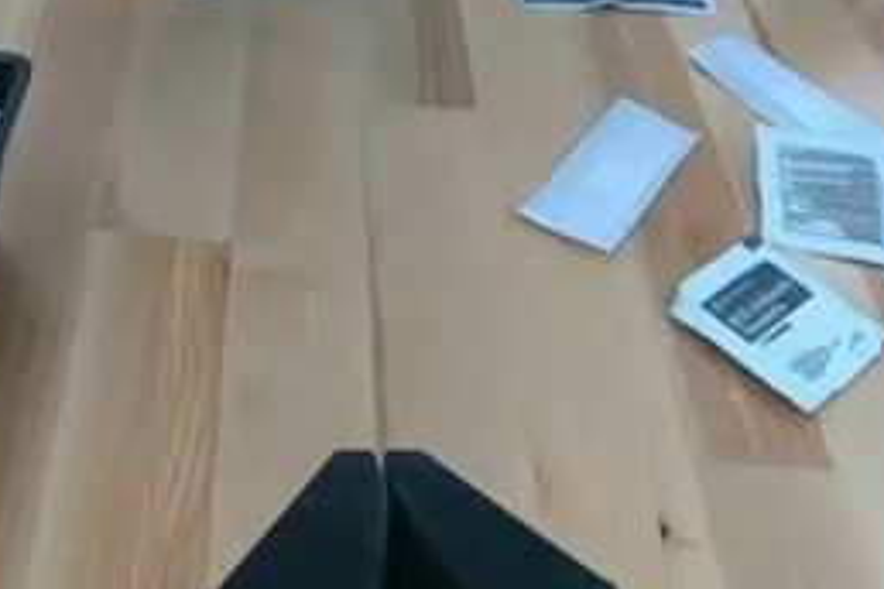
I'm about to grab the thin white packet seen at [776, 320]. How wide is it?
roughly 6 cm
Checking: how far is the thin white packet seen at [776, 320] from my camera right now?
roughly 35 cm
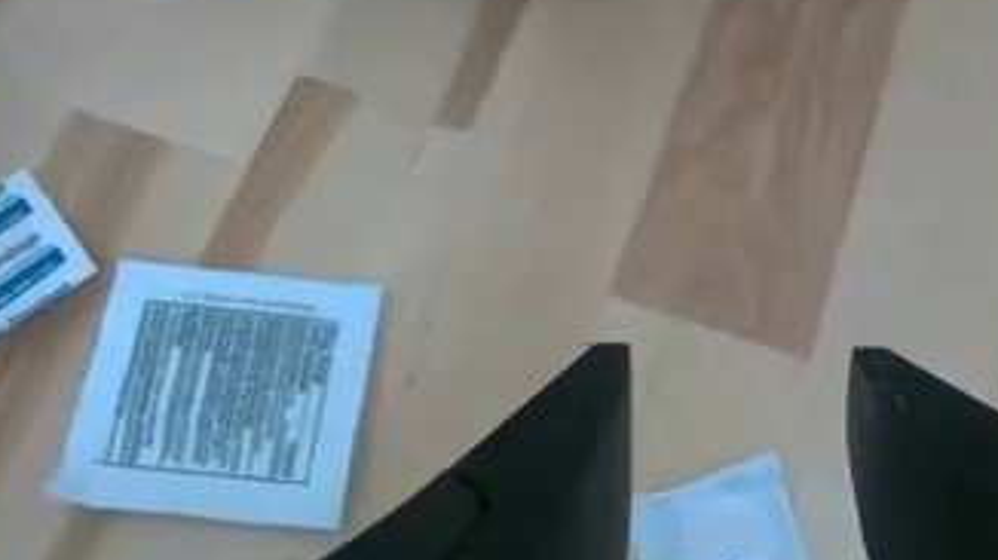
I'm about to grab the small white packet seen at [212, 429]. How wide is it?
roughly 6 cm
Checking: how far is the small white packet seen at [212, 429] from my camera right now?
roughly 20 cm
